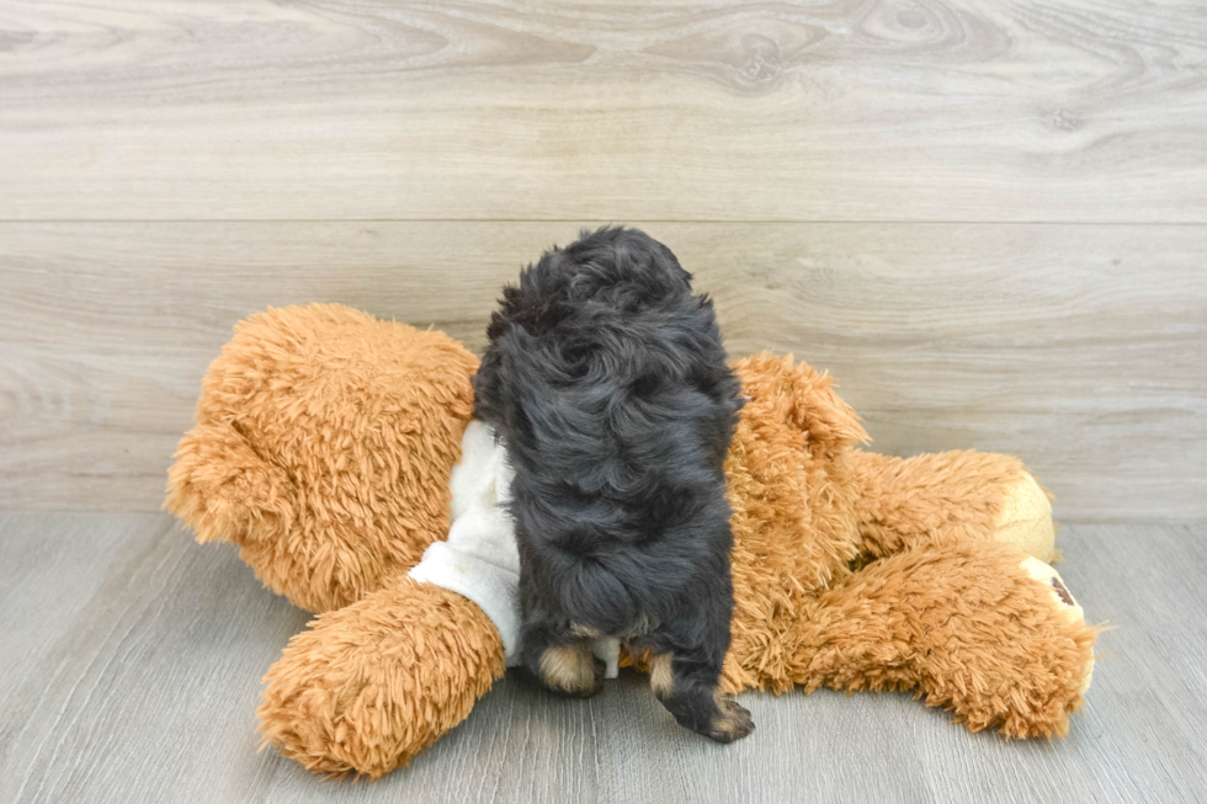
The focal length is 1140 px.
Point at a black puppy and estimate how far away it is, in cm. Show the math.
Position in the image: (618, 468)
Edges: (585, 235), (681, 723)
Size in pixels = √((681 − 585)² + (723 − 235)²) = 497 px
True size ≈ 27.1 cm
Depth = focal length × true size ÷ size in pixels = 1140 × 27.1 ÷ 497 = 62.2 cm
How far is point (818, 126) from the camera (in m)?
0.773
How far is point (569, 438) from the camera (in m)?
0.610
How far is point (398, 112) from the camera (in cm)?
77.3
